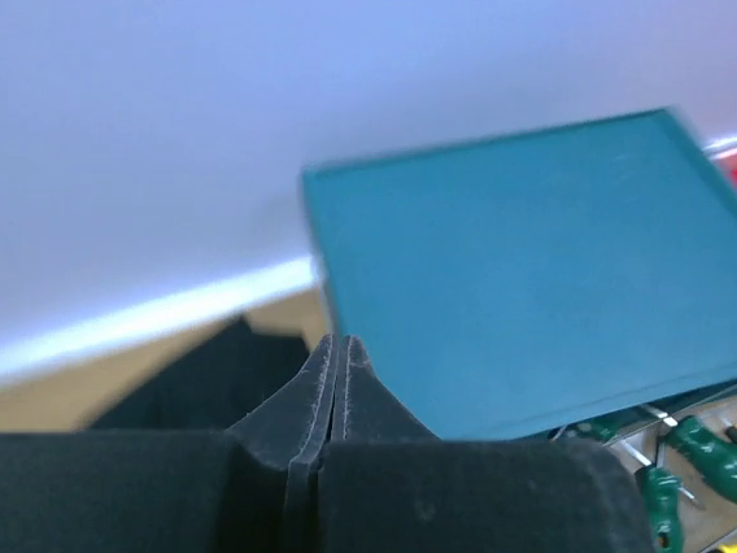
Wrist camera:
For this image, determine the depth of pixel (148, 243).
About 41.6 cm.
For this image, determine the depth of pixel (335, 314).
About 33.4 cm.
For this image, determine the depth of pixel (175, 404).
About 44.3 cm.
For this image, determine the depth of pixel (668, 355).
About 32.0 cm.
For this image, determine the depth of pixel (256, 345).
About 48.3 cm.
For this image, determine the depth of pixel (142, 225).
About 39.6 cm.
